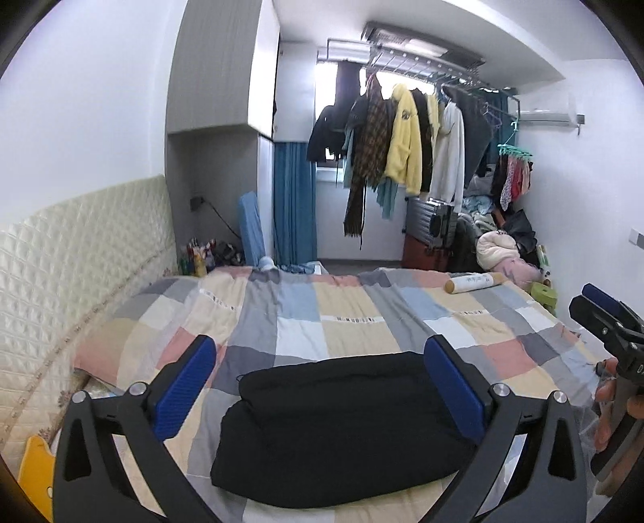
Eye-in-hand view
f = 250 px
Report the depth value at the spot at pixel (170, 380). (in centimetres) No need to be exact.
7 cm
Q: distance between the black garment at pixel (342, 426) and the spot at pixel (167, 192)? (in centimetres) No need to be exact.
118 cm
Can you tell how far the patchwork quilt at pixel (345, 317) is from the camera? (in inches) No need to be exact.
34 in
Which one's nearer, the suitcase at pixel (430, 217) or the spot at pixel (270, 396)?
the spot at pixel (270, 396)
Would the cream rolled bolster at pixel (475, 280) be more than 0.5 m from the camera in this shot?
yes
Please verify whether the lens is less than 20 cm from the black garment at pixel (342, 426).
no
